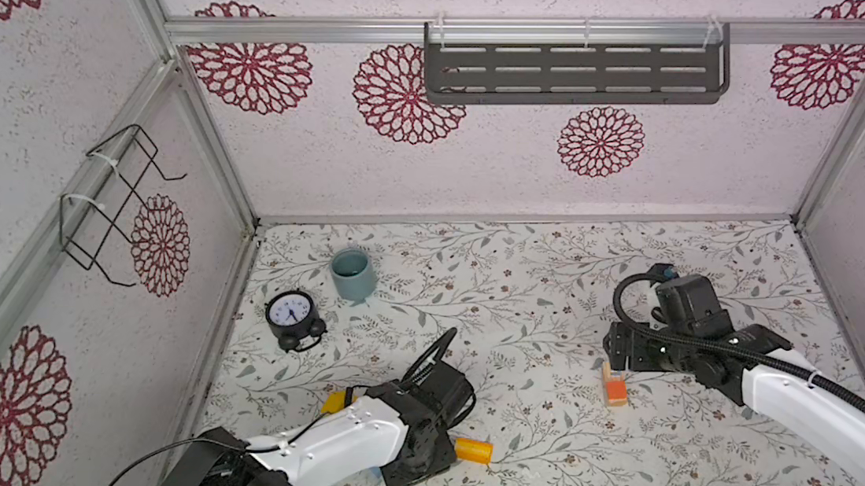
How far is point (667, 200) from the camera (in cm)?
126.2
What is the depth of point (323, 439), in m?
0.536
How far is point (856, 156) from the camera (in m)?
1.118
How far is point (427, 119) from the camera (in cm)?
110.2
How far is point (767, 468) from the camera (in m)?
0.899
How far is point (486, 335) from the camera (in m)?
1.054
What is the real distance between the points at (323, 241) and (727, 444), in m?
0.850
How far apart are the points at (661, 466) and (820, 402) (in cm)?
41.5
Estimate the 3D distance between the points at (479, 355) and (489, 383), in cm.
6.2
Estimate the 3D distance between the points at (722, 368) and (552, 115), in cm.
64.1
